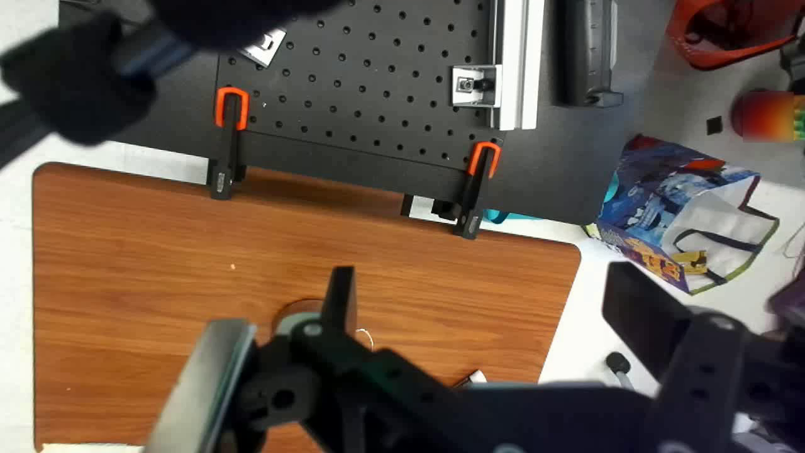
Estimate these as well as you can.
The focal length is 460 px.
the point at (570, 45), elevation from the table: 19 mm
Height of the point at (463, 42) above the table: 0 mm
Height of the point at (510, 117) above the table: 33 mm
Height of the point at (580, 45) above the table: 29 mm
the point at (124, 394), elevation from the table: 0 mm
